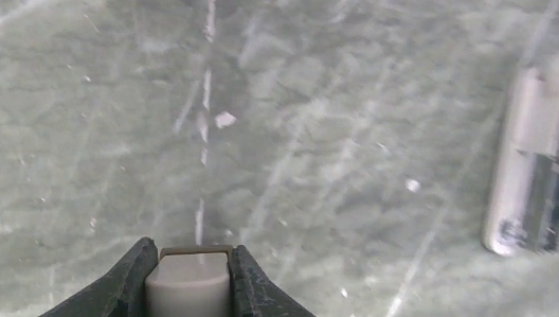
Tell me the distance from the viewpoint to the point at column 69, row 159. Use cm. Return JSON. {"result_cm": 18.1}
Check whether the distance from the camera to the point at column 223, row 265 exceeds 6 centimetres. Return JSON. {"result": true}
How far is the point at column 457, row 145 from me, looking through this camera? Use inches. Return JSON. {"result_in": 10.4}
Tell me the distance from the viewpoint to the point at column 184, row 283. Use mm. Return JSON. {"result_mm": 105}
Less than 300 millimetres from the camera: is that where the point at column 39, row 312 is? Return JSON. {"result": true}
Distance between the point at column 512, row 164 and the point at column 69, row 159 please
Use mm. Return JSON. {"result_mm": 232}
